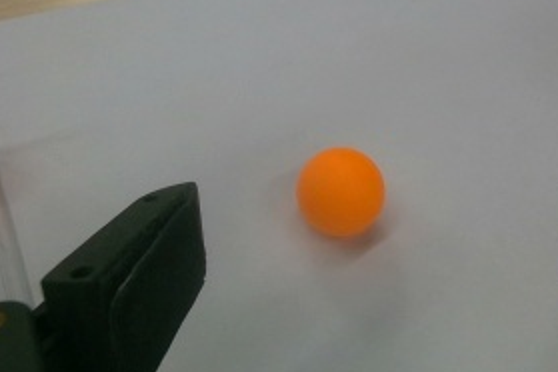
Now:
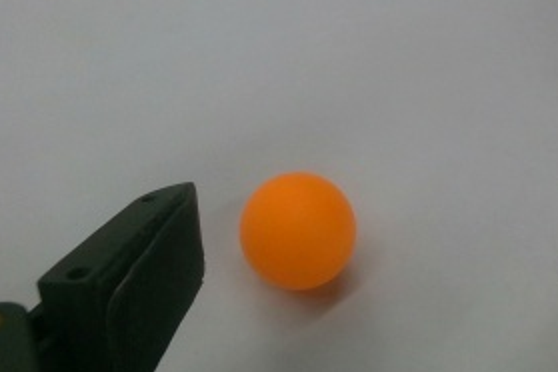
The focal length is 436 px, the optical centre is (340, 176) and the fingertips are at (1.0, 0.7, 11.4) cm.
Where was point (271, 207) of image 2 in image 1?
[321, 172]
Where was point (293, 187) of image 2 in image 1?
[337, 158]
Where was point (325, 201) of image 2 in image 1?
[362, 169]
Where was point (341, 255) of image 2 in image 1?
[372, 212]
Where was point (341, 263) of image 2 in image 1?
[373, 217]
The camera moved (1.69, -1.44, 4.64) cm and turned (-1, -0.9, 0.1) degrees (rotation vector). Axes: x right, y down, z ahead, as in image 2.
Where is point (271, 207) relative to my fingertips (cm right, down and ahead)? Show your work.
In image 1: (321, 172)
Lens distortion: small
With the camera's turn undone = (321, 172) rotated by (1, 0.9, -0.1) degrees = (328, 164)
Shift in x = 328 - 271 = 57 px
Pixels from centre = 328 - 340 = -12 px
Depth = (focal length * move right - pixels from centre * move ahead) / shift = (436 * 1.69 - (-12) * 4.64) / 57 = (736.84 - (-55.68)) / 57 = 792.52 / 57 = 13.9 cm
Right of the camera = (x - centre x) * depth / focal length = (271 - 340) * 13.9 / 436 = -2.2 cm
Down from the camera = (y - centre y) * depth / focal length = (207 - 176) * 13.9 / 436 = 1.0 cm
From the fingertips = (right, down, depth) - fingertips = (-2.2, 1.0, 13.9) - (1.0, 0.7, 11.4) = (-3.2, 0.3, 2.5) cm
Would closing now pinch that exact spot? no
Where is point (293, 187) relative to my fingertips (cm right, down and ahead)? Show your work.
In image 1: (337, 158)
Lens distortion: small
With the camera's turn undone = (337, 158) rotated by (1, 0.9, -0.1) degrees = (344, 150)
Shift in x = 344 - 293 = 51 px
Pixels from centre = 344 - 340 = 4 px
Depth = (focal length * move right - pixels from centre * move ahead) / shift = (436 * 1.69 - 4 * 4.64) / 51 = (736.84 - 18.56) / 51 = 718.28 / 51 = 14.1 cm
Right of the camera = (x - centre x) * depth / focal length = (293 - 340) * 14.1 / 436 = -1.5 cm
Down from the camera = (y - centre y) * depth / focal length = (187 - 176) * 14.1 / 436 = 0.4 cm
From the fingertips = (right, down, depth) - fingertips = (-1.5, 0.4, 14.1) - (1.0, 0.7, 11.4) = (-2.5, -0.3, 2.7) cm
Would closing now pinch that exact spot? no
